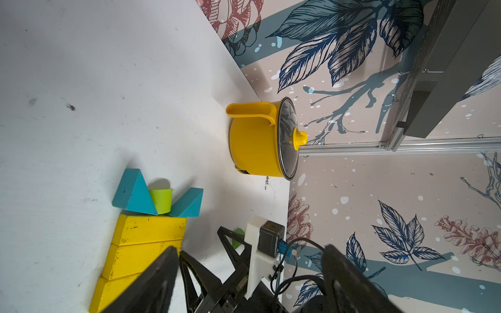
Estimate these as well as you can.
<question>If the next step is backing off from the yellow rectangular block @ [136, 229], which way, left or right in the camera image, should the gripper head?</question>
<answer>Right</answer>
<question>Turn this picture through a full turn: is the yellow rectangular block @ [136, 229] then on the left or right of it?</question>
<answer>Left</answer>
